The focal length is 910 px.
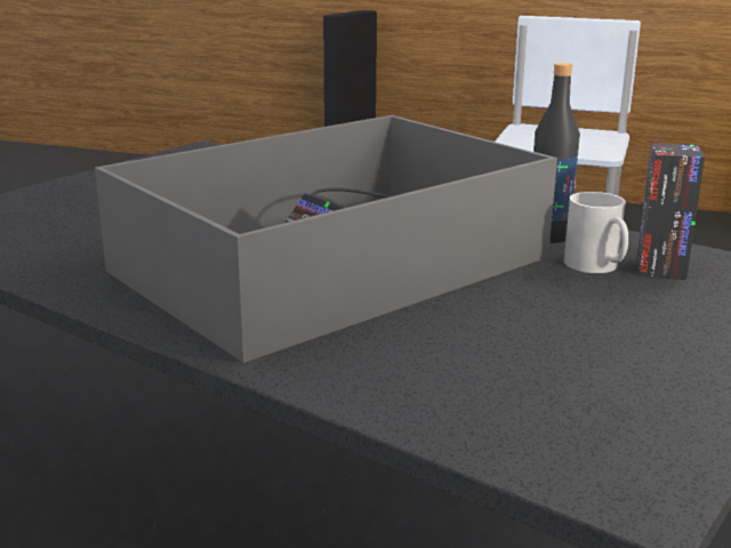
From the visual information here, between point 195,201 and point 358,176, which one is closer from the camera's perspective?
point 195,201

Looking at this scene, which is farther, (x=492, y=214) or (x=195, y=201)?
(x=195, y=201)

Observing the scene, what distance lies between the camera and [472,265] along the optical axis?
4.601 ft

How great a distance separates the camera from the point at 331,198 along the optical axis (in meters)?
1.697

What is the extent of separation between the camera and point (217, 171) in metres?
1.520

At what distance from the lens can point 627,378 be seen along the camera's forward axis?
1136 millimetres

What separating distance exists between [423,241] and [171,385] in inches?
53.76

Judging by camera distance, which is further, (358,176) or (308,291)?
(358,176)

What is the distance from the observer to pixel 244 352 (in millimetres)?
1163

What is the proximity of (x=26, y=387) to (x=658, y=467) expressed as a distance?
194.6 centimetres

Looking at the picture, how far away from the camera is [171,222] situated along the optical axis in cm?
122.8

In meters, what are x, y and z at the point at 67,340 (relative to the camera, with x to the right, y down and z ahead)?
(-0.890, 0.200, 2.732)

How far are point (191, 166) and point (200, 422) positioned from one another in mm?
1001

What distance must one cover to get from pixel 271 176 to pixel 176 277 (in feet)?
1.280

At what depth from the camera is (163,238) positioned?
1259 mm

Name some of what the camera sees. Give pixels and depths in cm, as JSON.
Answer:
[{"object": "box", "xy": [669, 210], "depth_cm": 140.0}, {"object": "bottle", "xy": [561, 146], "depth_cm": 152.2}, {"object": "mug", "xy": [595, 232], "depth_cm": 143.5}]

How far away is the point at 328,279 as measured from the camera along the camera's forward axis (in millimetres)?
1218

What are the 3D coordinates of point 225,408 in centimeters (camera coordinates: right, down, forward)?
(-36.4, 34.9, 237.6)
